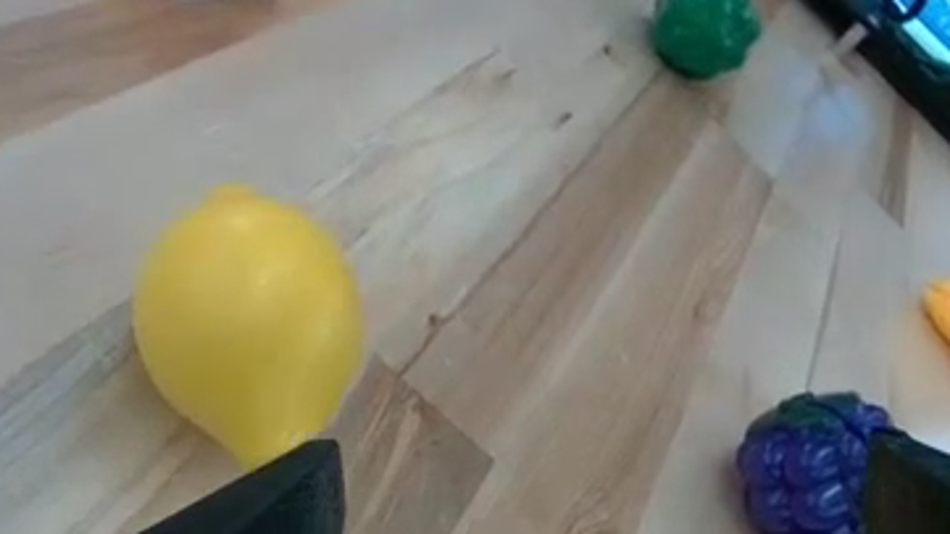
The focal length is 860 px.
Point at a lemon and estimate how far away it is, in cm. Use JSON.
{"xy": [248, 322], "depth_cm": 15.1}
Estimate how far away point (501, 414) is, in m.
0.227
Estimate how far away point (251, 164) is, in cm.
22.4
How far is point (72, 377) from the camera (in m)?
0.166
